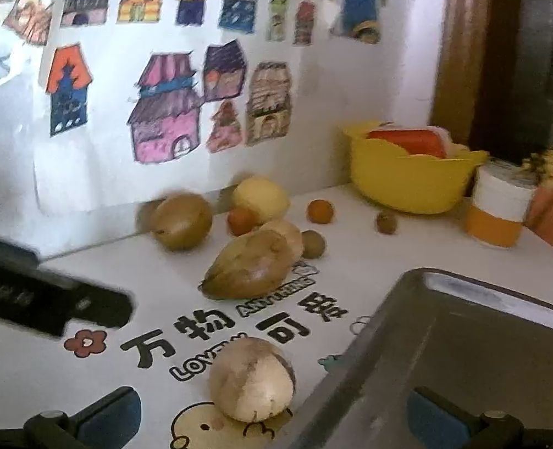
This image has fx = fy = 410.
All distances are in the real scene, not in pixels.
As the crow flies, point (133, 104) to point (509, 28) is twenty-seven inches.
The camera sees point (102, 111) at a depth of fourteen inches.
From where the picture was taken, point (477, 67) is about twenty-three inches away.
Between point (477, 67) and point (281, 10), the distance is fourteen inches.
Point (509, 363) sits eleven inches from the camera.
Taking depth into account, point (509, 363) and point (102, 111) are sixteen inches apart.
